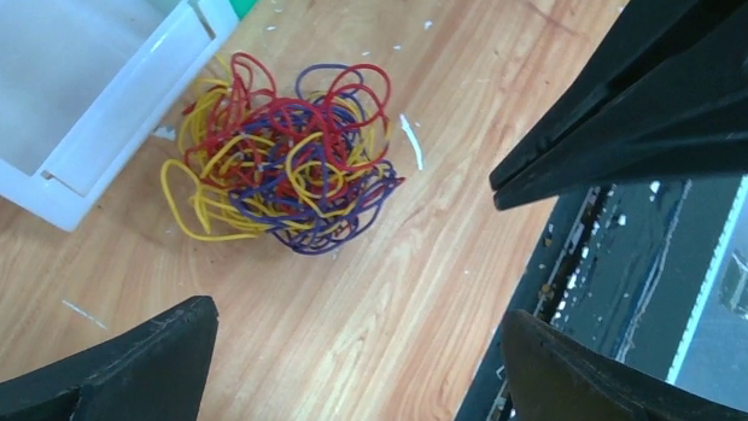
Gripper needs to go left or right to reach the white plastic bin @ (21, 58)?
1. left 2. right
1
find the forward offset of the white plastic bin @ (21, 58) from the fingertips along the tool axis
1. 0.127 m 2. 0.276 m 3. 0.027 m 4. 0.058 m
1
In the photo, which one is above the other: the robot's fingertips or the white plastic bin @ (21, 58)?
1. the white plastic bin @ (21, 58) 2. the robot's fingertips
1
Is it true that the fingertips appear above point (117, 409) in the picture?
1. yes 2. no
1
